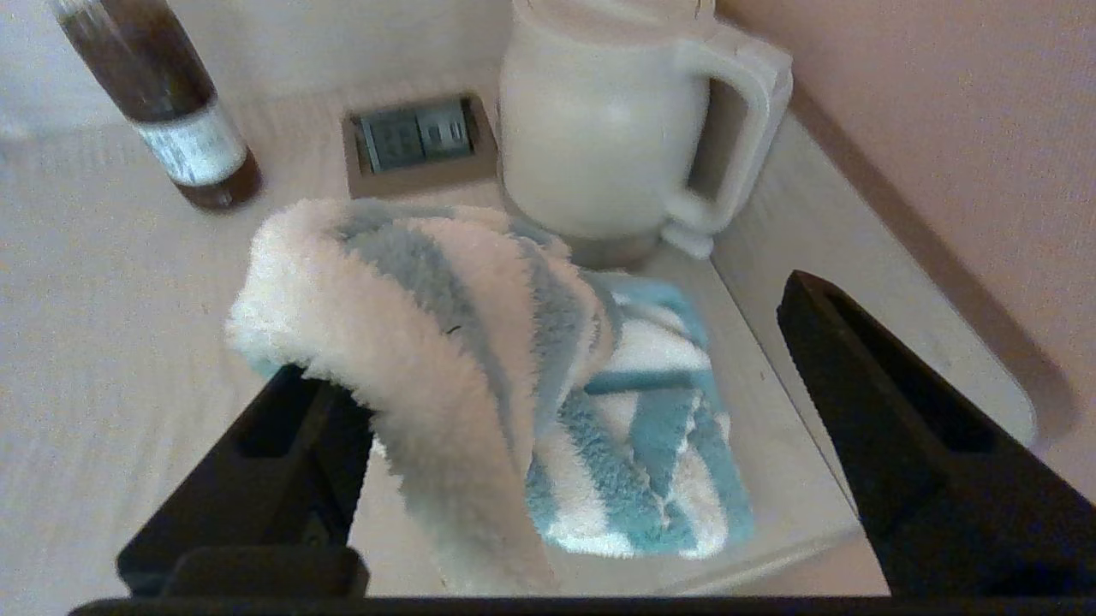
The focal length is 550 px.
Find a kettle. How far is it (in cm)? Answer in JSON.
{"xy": [610, 61], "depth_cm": 28.6}
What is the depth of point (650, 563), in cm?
31.5
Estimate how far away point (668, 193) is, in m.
0.371
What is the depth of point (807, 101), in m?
0.303
